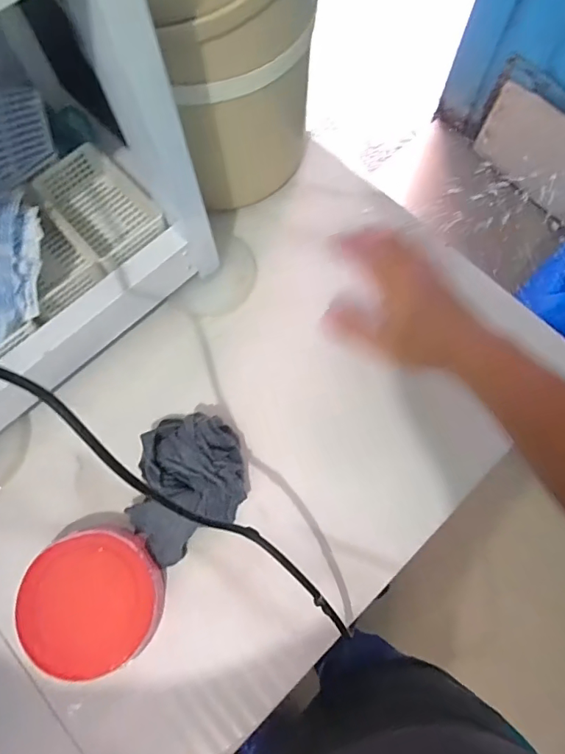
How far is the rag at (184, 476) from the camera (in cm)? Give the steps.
Endpoints: (173, 416), (173, 565)
Actual span ≈ 13.9 cm
Apparent span = 565 - 416 = 149 px
Focal length ≈ 470 px
Distance = focal length · actual span / apparent span = 470 · 13.9 / 149 = 43.8 cm
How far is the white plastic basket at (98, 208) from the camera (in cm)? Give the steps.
Endpoints: (57, 161), (136, 254)
Actual span ≈ 12.0 cm
Apparent span = √((136 - 57)² + (254 - 161)²) = 122 px
Distance = focal length · actual span / apparent span = 470 · 12.0 / 122 = 46.2 cm
